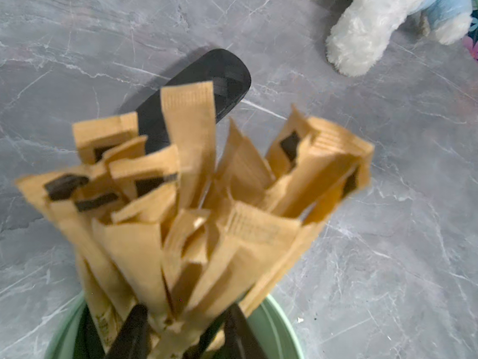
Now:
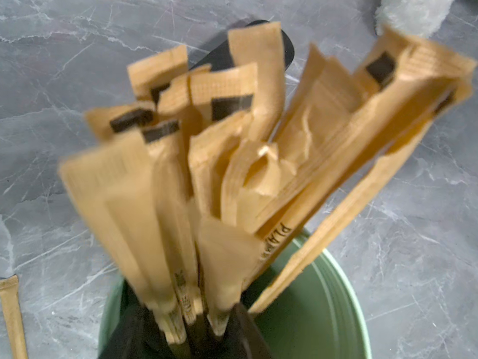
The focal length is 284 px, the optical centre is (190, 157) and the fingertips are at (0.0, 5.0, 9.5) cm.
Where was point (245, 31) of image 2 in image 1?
[179, 90]
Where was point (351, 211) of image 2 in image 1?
[285, 266]
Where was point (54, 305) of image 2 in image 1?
[5, 351]
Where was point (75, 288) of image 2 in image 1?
[29, 331]
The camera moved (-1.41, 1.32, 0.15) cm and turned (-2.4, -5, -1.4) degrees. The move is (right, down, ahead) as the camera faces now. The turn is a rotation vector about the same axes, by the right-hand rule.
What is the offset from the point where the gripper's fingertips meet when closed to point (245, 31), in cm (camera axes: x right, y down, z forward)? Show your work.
In image 1: (179, 90)
Lens distortion: small
With the camera's turn undone = (179, 90) rotated by (2.4, 5, 1.4) degrees = (206, 77)
Parallax in y = 77 - 31 = 46 px
Pixels from centre = 77 - 157 = -80 px
Depth = (focal length * move down - pixels from centre * move ahead) / parallax = (284 * 1.32 - (-80) * 0.15) / 46 = (374.88 - (-12)) / 46 = 386.88 / 46 = 8.4 cm
Right of the camera ≈ 1.7 cm
Down from the camera ≈ -3.5 cm
Offset = (right, down, depth) - fingertips = (1.7, -3.5, 8.4) - (0.0, 5.0, 9.5) = (1.7, -8.5, -1.1) cm
If I closed now, would that point be between the fingertips? no
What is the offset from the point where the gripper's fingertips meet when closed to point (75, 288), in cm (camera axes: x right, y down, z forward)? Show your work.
In image 1: (29, 331)
Lens distortion: small, but non-square pixels can throw off triangulation
Estimated depth ≈ 23.9 cm
Right of the camera ≈ -9.6 cm
Down from the camera ≈ 10.3 cm
Offset = (right, down, depth) - fingertips = (-9.6, 10.3, 23.9) - (0.0, 5.0, 9.5) = (-9.6, 5.3, 14.4) cm
If I closed now, would that point be between the fingertips? no
